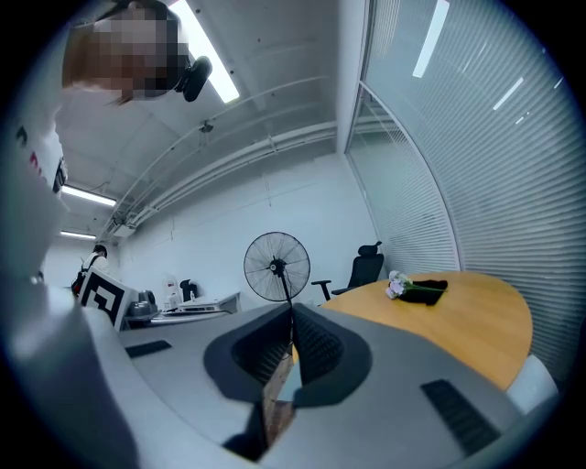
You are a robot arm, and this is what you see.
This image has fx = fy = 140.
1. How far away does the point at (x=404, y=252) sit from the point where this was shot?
44.8 inches.
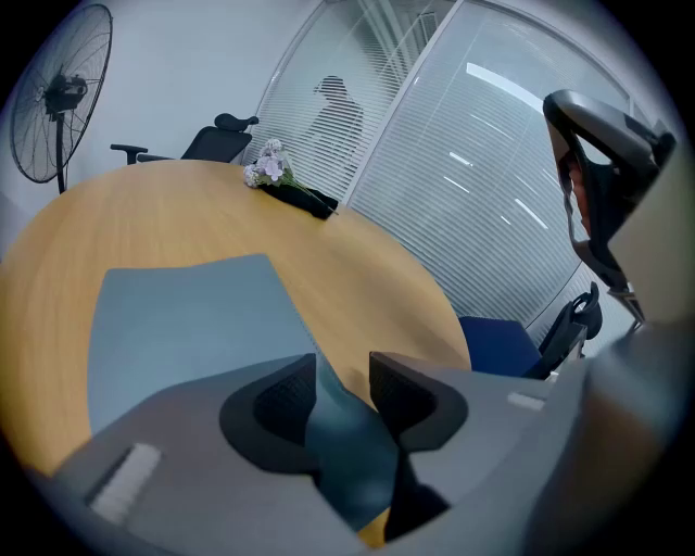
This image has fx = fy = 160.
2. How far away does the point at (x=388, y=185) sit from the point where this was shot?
26.5 inches.
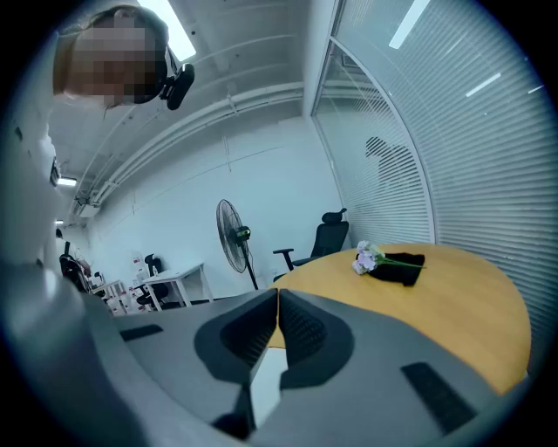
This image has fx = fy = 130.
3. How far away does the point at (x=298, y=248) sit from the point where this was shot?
70.2 inches.
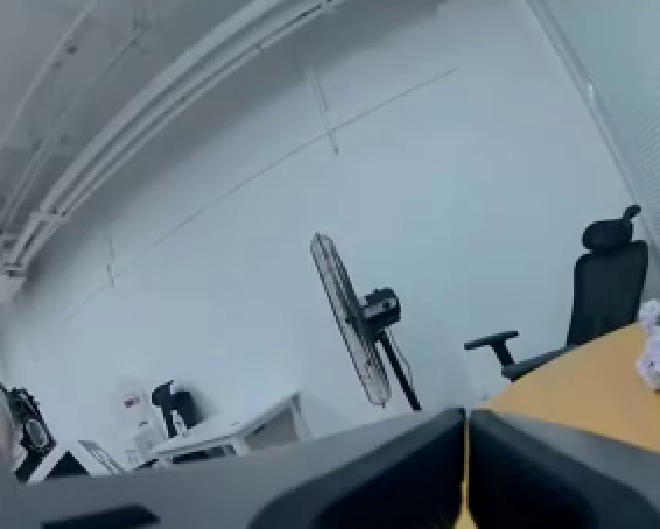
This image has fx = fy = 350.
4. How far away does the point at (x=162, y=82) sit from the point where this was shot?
81.9 inches.
